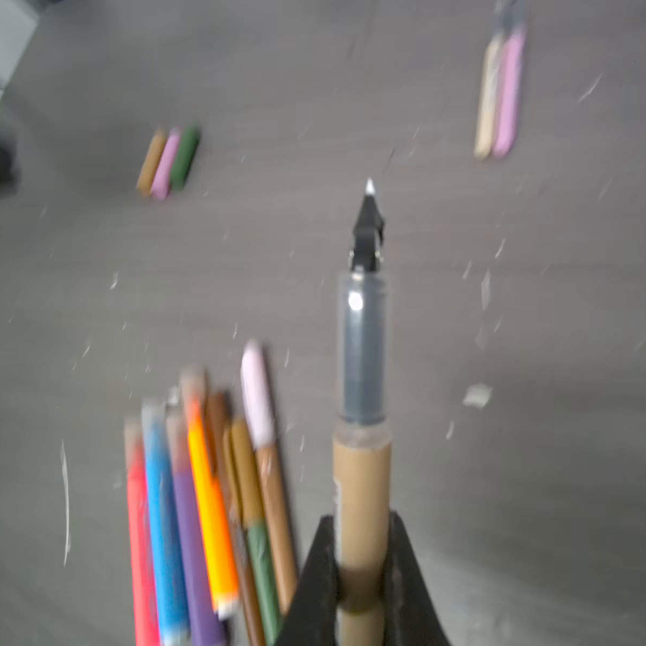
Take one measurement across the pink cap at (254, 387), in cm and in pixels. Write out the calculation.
Physical size ~ 6.0 cm
Edge pixels: (247, 343), (264, 446)
Size in the image = sqrt((264 - 247)**2 + (446 - 343)**2) = 104 px
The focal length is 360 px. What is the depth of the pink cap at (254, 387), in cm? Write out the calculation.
Distance from the camera = focal length * physical size / size in the image = 360 * 6.0 / 104 = 20.8 cm
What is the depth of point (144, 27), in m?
0.405
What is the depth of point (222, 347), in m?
0.245
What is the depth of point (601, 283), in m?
0.179
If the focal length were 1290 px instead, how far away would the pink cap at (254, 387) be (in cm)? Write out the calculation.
Distance from the camera = focal length * physical size / size in the image = 1290 * 6.0 / 104 = 74.4 cm
